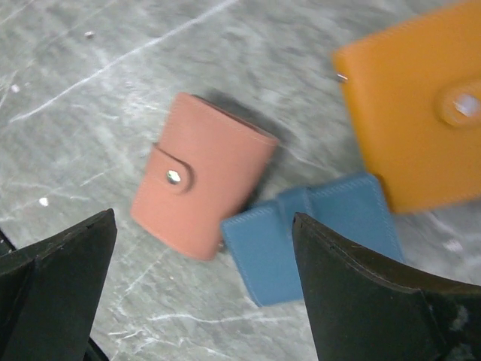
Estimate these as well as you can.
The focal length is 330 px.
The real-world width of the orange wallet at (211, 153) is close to 7.4 cm.
